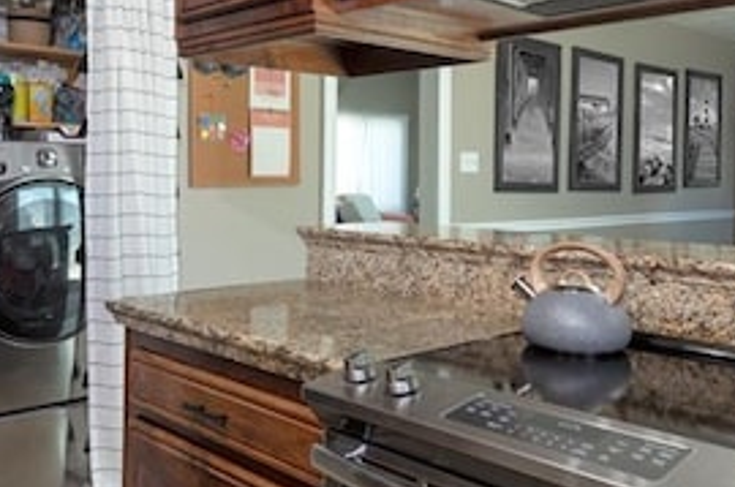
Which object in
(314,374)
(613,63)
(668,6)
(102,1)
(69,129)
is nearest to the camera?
(314,374)

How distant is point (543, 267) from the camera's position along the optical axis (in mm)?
1660

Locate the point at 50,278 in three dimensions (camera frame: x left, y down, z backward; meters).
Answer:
(1.27, 0.14, -3.07)

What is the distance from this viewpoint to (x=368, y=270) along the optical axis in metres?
2.14

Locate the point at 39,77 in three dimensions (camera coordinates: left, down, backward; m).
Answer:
(1.60, -0.81, -3.66)

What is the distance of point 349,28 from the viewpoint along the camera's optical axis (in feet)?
5.74

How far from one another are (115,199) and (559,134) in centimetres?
267

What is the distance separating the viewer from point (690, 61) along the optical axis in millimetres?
4486

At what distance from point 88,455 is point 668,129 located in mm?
3556

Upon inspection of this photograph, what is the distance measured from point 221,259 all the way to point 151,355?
1773 millimetres

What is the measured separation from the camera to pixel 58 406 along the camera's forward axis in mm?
3119

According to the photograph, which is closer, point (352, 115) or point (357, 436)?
point (357, 436)

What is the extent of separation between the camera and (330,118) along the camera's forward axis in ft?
12.7

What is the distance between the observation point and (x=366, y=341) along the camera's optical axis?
1558 millimetres

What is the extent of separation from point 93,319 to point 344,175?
87.8 inches

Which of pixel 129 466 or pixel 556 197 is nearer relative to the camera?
pixel 129 466

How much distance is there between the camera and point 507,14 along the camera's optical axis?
182 centimetres

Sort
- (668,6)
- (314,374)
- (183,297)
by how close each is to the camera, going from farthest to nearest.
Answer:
(183,297) → (668,6) → (314,374)

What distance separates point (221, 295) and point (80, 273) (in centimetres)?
140

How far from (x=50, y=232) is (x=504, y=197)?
8.28 feet

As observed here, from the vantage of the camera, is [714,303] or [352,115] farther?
[352,115]

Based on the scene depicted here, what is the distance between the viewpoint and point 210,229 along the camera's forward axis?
3.46 m

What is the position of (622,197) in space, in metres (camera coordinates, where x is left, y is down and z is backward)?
(-1.52, -0.30, -4.95)
